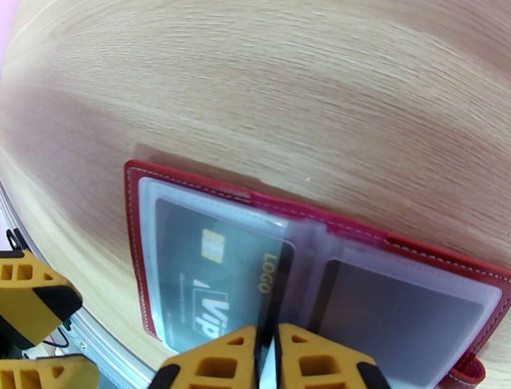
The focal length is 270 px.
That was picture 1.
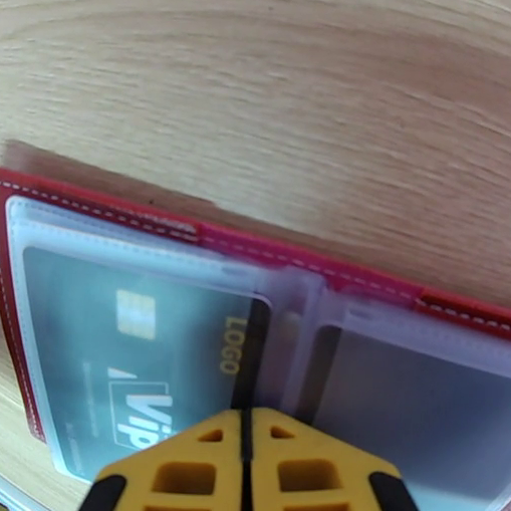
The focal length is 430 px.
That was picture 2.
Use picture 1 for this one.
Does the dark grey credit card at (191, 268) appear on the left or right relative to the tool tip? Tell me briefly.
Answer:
Left!
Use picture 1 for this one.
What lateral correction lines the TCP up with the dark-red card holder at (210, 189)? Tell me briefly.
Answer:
Maybe 20 mm left.
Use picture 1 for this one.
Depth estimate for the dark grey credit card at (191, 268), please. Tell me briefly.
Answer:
98 mm from the camera.
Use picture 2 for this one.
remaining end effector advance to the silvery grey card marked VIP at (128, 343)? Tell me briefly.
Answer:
Around 7 mm forward.
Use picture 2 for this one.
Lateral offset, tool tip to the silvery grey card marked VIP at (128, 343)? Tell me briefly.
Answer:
About 27 mm left, I think.
